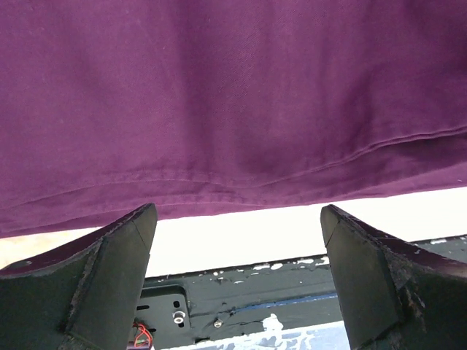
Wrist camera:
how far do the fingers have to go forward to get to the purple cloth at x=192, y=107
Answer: about 85 millimetres
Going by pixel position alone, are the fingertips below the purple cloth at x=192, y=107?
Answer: yes
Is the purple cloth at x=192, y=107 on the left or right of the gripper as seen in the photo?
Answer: left
